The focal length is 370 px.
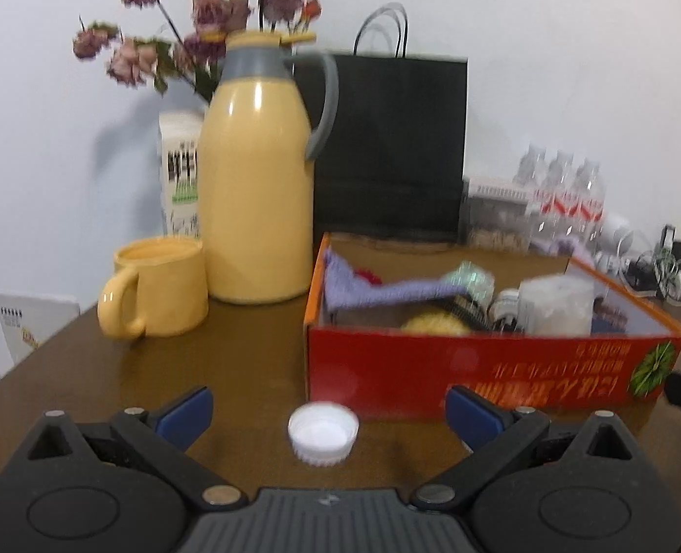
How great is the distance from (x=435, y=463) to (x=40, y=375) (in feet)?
1.067

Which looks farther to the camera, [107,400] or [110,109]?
[110,109]

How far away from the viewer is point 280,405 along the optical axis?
0.241 meters

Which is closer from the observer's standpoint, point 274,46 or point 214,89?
point 274,46

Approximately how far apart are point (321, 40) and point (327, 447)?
615 mm

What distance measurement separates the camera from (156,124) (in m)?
0.596

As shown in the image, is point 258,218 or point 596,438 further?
point 258,218

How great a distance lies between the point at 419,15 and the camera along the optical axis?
0.509m

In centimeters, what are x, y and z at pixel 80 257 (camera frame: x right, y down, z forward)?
(-60.3, -5.4, 69.4)

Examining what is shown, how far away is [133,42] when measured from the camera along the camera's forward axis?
0.349 meters

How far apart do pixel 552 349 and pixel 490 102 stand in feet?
1.684

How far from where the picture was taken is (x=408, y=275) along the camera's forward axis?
16.78 inches

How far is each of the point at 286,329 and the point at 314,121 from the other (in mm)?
309

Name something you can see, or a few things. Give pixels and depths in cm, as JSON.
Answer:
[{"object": "red cardboard box", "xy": [479, 368], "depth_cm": 20.9}, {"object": "brown counter", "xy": [244, 364], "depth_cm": 28.8}, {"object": "yellow mug", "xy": [156, 290], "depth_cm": 30.4}, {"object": "white bottle cap", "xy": [323, 433], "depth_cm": 19.5}]

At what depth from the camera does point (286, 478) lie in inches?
7.03

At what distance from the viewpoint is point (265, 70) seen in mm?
347

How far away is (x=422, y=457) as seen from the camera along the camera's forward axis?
0.646 feet

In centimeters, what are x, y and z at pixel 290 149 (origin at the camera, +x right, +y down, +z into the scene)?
(-5.1, -13.4, 36.5)
